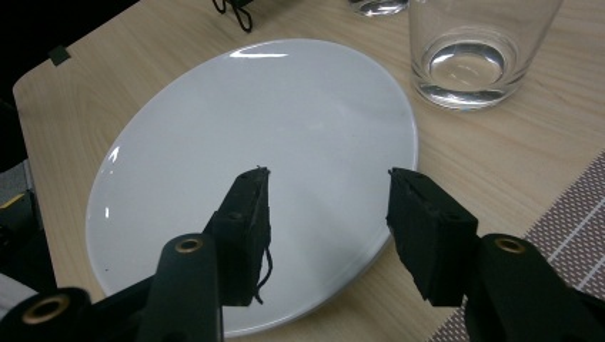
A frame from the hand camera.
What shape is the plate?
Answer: Round
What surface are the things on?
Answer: A light wood-grain table
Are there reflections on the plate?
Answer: Yes, a few bright glints
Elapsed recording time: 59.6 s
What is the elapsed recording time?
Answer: The elapsed recording time is 59.6 s.
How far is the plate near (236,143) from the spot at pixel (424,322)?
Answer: A straight line from the plate near (236,143) to the spot at pixel (424,322) would be 15.3 cm long.
